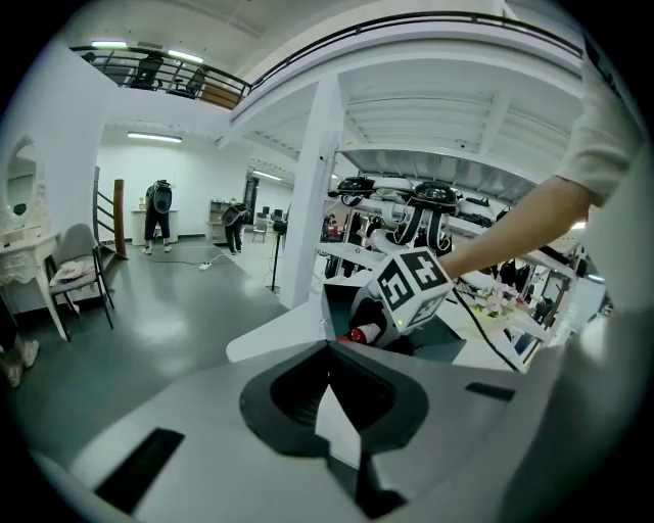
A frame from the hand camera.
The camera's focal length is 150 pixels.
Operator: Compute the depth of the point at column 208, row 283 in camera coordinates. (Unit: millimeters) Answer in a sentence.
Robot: From the lens, the point at column 208, row 283 is about 1691 millimeters away.
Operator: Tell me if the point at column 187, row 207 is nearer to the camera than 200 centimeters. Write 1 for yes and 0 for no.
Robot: 0
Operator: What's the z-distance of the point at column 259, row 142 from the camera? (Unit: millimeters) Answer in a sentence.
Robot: The estimated depth of the point at column 259, row 142 from the camera is 2730 millimeters.
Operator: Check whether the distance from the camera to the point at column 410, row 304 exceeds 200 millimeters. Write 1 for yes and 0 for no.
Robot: 0
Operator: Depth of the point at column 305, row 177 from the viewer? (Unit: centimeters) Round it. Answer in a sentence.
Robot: Measured from the camera, the point at column 305, row 177 is 120 centimeters away.
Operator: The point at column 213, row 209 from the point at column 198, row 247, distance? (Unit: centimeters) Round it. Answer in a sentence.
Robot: In the real scene, the point at column 213, row 209 and the point at column 198, row 247 are separated by 133 centimeters, point to point.
